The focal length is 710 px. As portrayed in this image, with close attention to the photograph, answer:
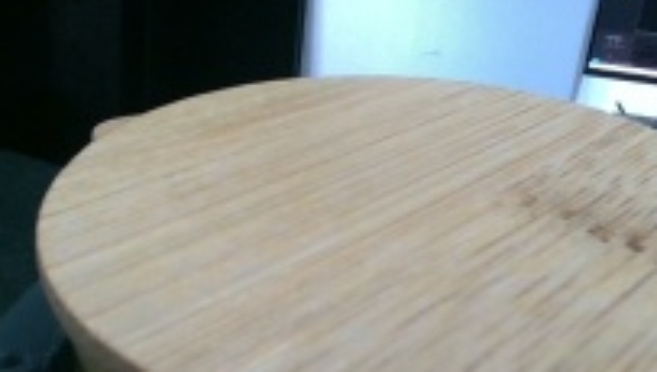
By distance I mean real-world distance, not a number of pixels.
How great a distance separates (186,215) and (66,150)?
1661 millimetres

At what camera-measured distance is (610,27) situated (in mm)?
1669

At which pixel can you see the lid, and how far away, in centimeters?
[425,273], 6.2 centimeters

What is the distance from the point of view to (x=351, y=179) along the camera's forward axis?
77 millimetres

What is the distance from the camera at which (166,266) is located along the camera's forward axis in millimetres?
61

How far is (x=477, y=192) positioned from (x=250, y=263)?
0.091 ft

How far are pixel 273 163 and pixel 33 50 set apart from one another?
1581mm

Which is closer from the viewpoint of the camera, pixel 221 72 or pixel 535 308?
pixel 535 308

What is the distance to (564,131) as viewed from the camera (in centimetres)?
9.2

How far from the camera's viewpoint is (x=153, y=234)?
2.57 inches

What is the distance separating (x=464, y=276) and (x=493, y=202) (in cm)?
1.5

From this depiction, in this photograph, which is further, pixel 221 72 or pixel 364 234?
pixel 221 72

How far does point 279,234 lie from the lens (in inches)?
2.62

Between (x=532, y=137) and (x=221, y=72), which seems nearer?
(x=532, y=137)

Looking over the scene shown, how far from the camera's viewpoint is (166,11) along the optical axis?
1.65m

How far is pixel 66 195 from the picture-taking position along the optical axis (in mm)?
71

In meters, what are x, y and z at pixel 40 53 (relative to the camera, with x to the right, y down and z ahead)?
(-0.620, -0.284, 1.524)

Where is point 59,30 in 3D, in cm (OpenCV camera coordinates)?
(-58.4, -33.5, 154.2)
